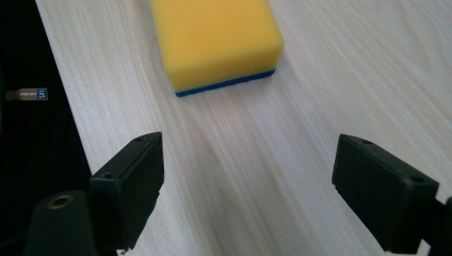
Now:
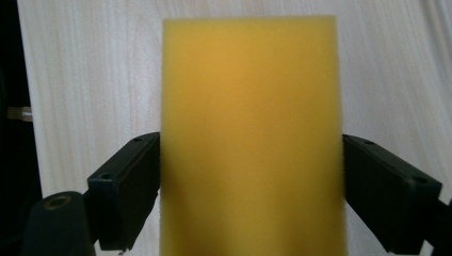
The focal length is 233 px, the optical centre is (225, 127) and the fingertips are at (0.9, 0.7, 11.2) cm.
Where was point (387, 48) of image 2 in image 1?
out of view
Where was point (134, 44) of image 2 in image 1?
out of view
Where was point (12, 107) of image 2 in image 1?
[10, 90]
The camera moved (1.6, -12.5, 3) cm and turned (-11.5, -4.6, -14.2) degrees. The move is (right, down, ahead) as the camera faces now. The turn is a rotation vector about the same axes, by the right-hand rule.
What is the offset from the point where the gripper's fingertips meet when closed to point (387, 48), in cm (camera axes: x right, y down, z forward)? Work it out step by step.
In image 1: out of view, so can't triangulate
Depth ≈ 12.1 cm
Right of the camera = (x - centre x) · depth / focal length = (387 - 225) · 12.1 / 233 = 8.4 cm
Down from the camera = (y - centre y) · depth / focal length = (48 - 127) · 12.1 / 233 = -4.1 cm
Offset = (right, down, depth) - fingertips = (8.4, -4.1, 12.1) - (0.9, 0.7, 11.2) = (7.5, -4.8, 0.9) cm
Would closing now pinch that exact spot? no
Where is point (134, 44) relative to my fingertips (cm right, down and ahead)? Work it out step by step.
In image 1: out of view, so can't triangulate
Depth ≈ 12.7 cm
Right of the camera = (x - centre x) · depth / focal length = (134 - 225) · 12.7 / 233 = -5.0 cm
Down from the camera = (y - centre y) · depth / focal length = (44 - 127) · 12.7 / 233 = -4.5 cm
Offset = (right, down, depth) - fingertips = (-5.0, -4.5, 12.7) - (0.9, 0.7, 11.2) = (-5.9, -5.2, 1.5) cm
Would closing now pinch that exact spot? no
